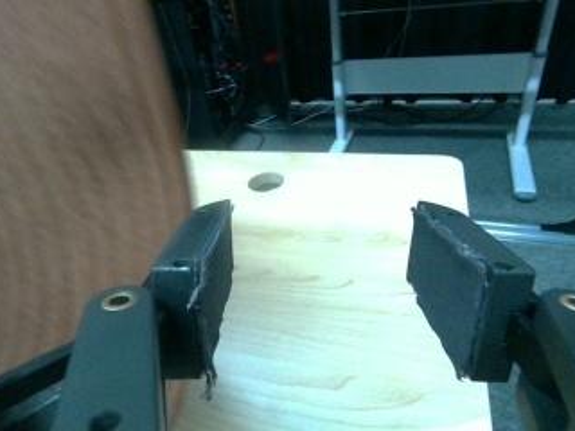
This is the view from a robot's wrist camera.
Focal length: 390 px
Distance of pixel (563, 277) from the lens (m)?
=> ~1.082 m
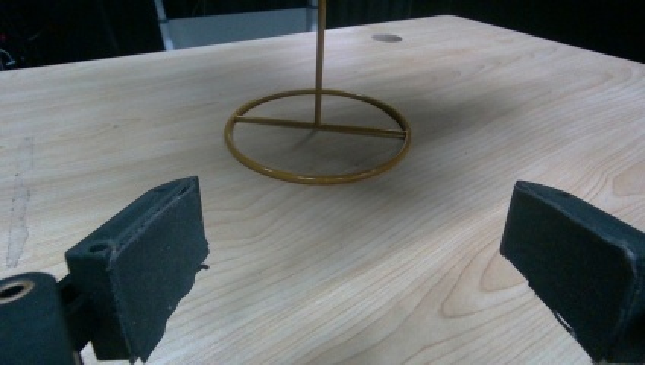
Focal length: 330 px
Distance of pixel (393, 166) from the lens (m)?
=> ~0.248 m
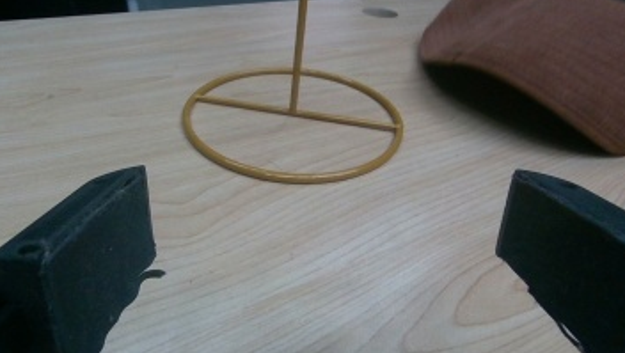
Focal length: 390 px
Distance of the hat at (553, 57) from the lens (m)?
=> ~0.274 m
